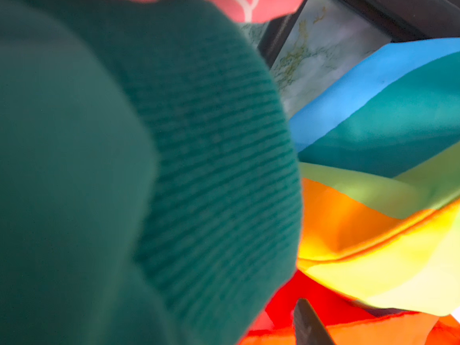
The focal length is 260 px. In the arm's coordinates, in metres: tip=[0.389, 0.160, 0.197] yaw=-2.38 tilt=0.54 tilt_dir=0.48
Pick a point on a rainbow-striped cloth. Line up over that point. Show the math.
Rainbow-striped cloth: pixel (419, 139)
Spot straight below the gripper: (342, 164)
Error right in the picture ≈ 0.046 m
Error up in the picture ≈ 0.051 m
Picture right, in the arm's axes = (cos(yaw), sin(yaw)) = (cos(-2.38), sin(-2.38)) = (-0.724, -0.690)
Picture up, in the arm's axes = (-sin(yaw), cos(yaw)) = (0.690, -0.724)
Move = error right · picture right + error up · picture up = 0.046 · (-0.724, -0.690) + 0.051 · (0.690, -0.724) = (0.002, -0.069) m
Target = tip + move = (0.389, 0.160) + (0.002, -0.069) = (0.391, 0.091) m
Distance to move = √(0.002² + (-0.069)²) = 0.069 m
Lined up already (within 0.02 m)? 0.069 ≥ 0.02, so no
